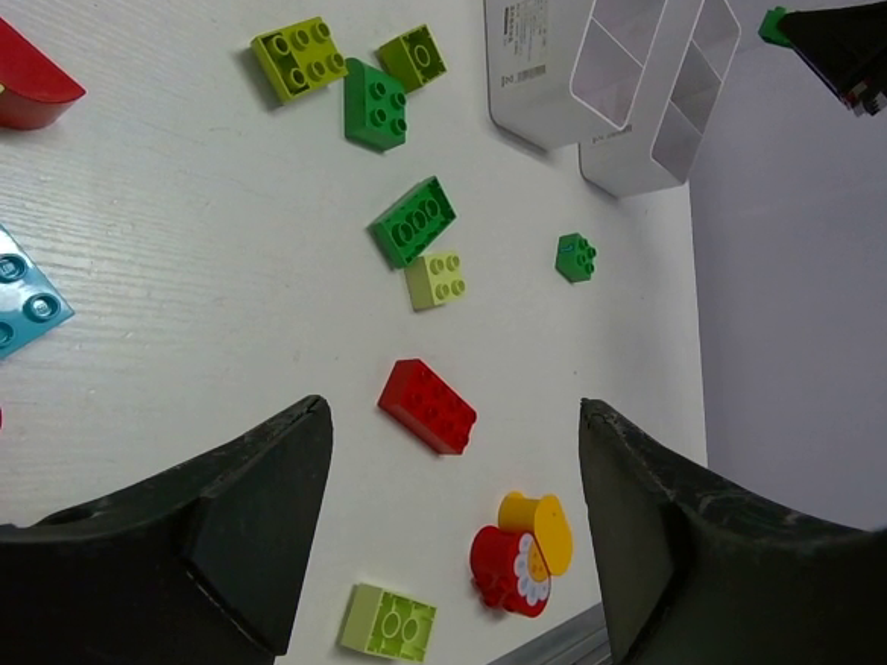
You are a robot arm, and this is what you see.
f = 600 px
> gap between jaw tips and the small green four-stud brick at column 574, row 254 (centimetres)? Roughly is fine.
39 cm
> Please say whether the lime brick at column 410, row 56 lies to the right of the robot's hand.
no
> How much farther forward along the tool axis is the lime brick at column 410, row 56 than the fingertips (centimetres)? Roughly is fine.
29 cm
